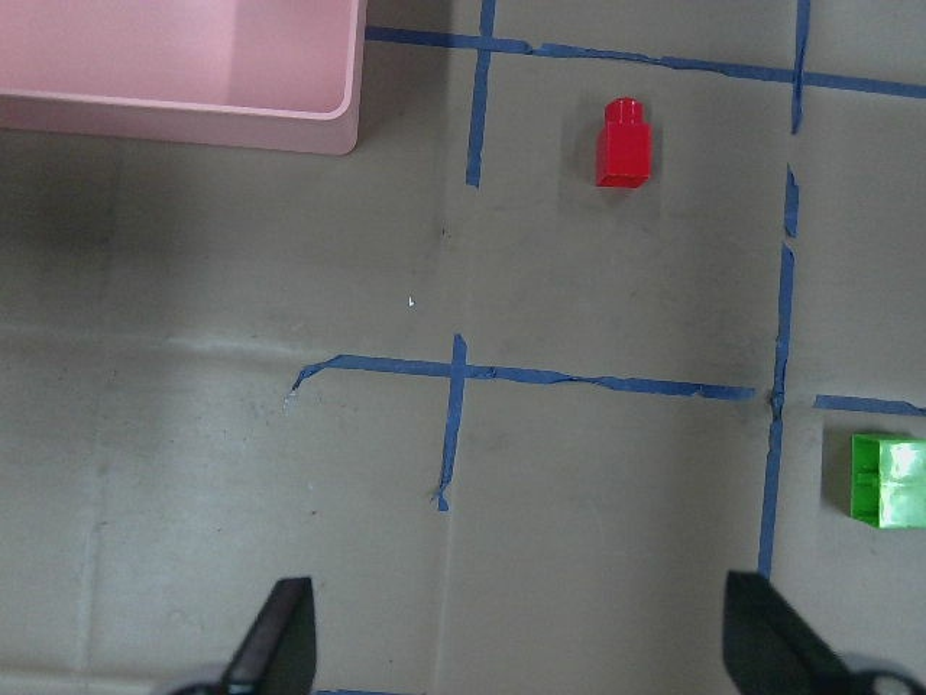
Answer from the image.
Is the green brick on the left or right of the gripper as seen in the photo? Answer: Right.
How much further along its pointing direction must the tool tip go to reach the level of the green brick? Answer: 30 cm.
